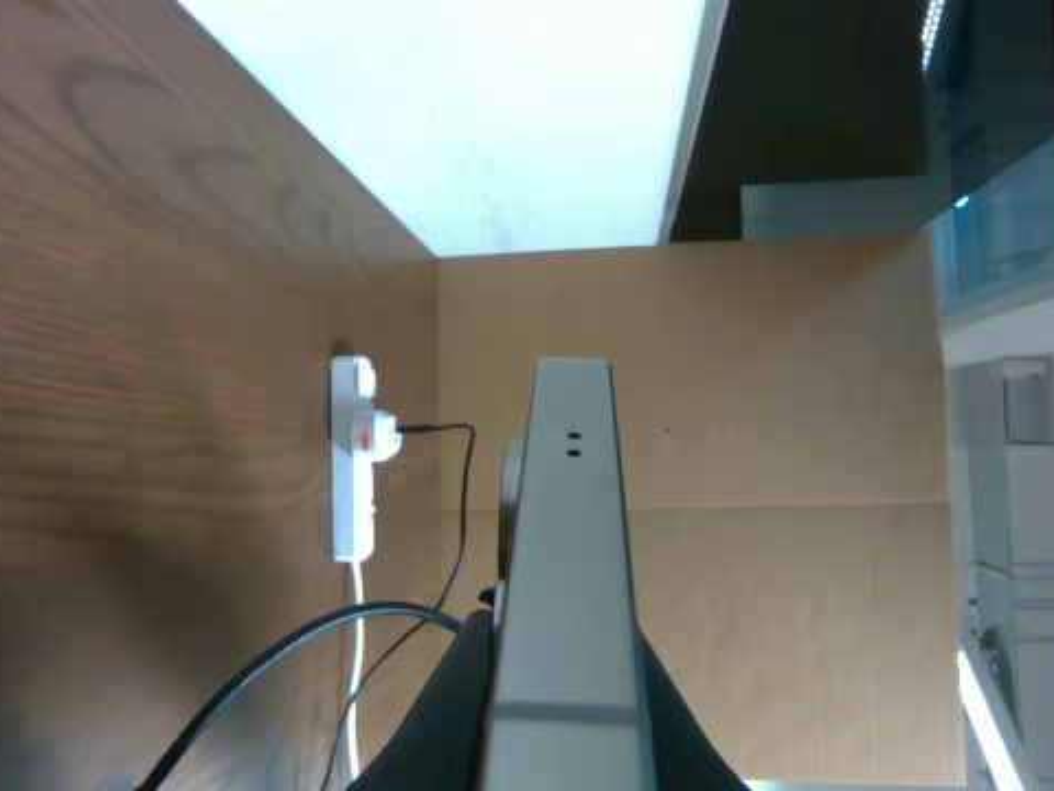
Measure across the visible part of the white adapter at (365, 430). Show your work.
Physical span ≈ 20.7 cm
Endpoints: (365, 359), (365, 559)
Apparent span = 559 - 359 = 200 px
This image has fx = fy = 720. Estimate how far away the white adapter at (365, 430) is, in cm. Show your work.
Distance = focal length * physical span / apparent span = 720 * 20.7 / 200 = 74.5 cm
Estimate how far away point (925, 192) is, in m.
1.058
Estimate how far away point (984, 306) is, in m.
2.517
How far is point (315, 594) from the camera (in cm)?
66.8
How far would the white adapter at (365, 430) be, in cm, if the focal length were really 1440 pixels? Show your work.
Distance = focal length * physical span / apparent span = 1440 * 20.7 / 200 = 149.0 cm
